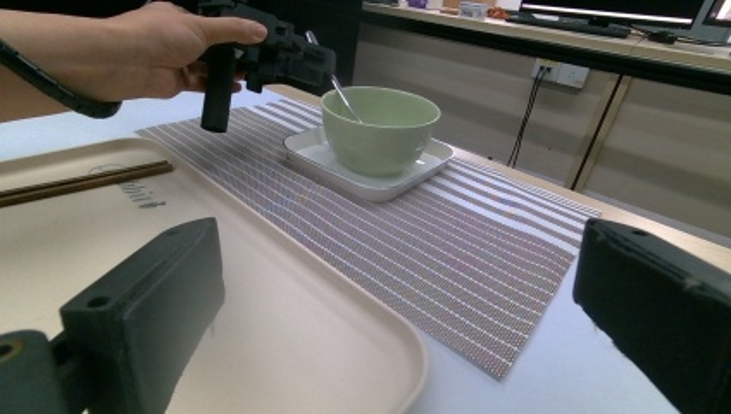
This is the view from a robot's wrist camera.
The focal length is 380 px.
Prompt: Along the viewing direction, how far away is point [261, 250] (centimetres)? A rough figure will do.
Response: Approximately 27 cm.

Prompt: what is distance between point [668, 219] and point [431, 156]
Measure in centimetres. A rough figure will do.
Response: Around 131 cm.

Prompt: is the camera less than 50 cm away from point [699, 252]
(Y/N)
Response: Y

